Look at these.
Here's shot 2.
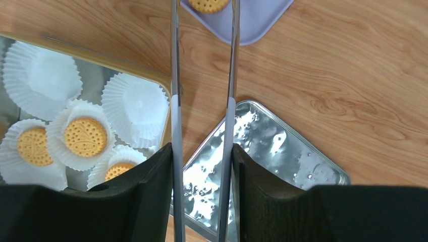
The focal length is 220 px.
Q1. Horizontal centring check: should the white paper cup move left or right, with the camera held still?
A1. right

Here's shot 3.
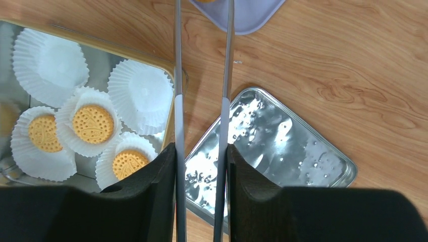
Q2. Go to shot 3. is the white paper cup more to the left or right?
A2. left

